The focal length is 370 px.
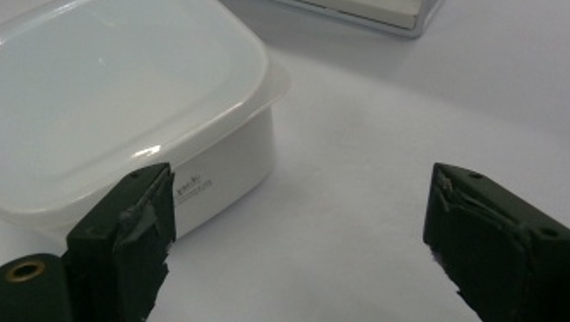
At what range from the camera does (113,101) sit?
0.141 m

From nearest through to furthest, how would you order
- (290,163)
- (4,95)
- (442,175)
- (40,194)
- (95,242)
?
(95,242), (442,175), (40,194), (4,95), (290,163)

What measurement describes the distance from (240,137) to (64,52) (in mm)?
86

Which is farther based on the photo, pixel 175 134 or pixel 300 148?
pixel 300 148

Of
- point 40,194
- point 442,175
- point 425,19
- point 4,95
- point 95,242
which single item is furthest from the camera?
point 425,19

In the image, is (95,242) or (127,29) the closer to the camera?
(95,242)

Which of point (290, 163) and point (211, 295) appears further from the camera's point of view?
point (290, 163)

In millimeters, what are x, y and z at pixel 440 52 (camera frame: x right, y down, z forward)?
(95, -66, 231)

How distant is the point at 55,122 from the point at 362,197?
0.135 meters

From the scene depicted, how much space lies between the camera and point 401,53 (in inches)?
9.19

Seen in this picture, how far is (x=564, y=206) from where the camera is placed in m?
0.170

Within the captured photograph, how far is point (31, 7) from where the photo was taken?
0.991ft

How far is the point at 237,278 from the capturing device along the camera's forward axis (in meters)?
0.162

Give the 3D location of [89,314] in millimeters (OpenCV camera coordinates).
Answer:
(-36, 28, 66)

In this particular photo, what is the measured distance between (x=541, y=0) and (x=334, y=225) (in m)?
0.213

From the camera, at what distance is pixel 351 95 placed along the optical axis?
218 mm

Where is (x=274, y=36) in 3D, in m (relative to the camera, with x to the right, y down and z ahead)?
(-0.007, -0.084, 0.253)

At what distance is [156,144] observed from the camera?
12.8 cm

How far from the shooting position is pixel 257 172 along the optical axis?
0.593ft

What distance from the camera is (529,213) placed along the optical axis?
74 millimetres

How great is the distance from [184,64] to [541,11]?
23.4cm

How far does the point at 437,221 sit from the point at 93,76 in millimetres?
138

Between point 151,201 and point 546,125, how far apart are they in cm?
20.0
